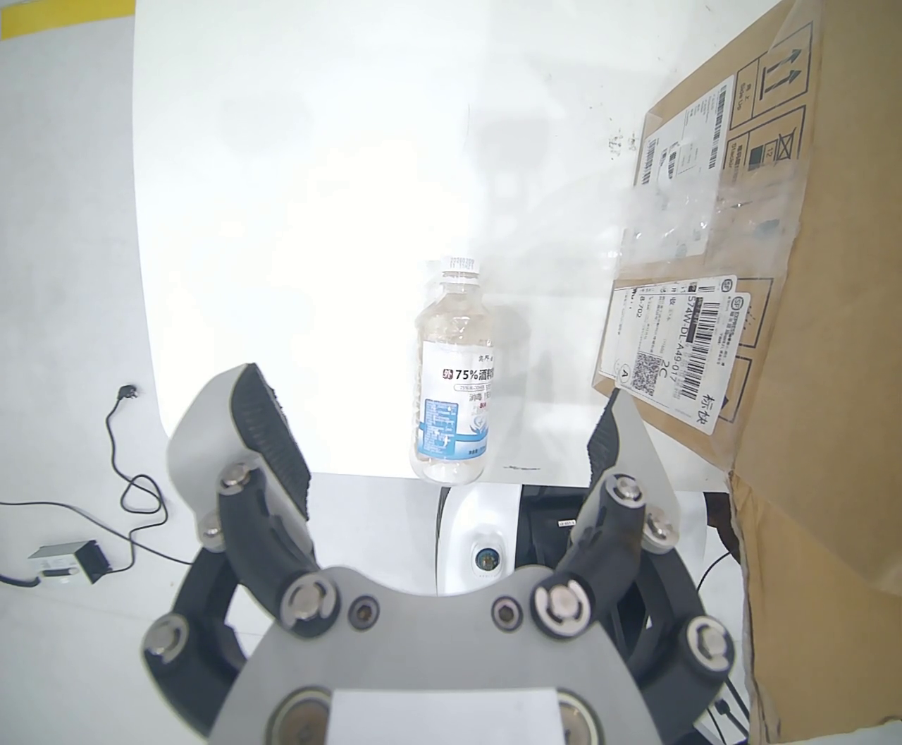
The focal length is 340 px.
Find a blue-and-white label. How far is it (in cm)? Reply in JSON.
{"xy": [455, 384], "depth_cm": 24.7}
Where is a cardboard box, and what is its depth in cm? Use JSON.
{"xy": [806, 350], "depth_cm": 12.0}
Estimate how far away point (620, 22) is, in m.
0.24
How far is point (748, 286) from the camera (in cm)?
15.0
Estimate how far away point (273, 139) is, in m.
0.27
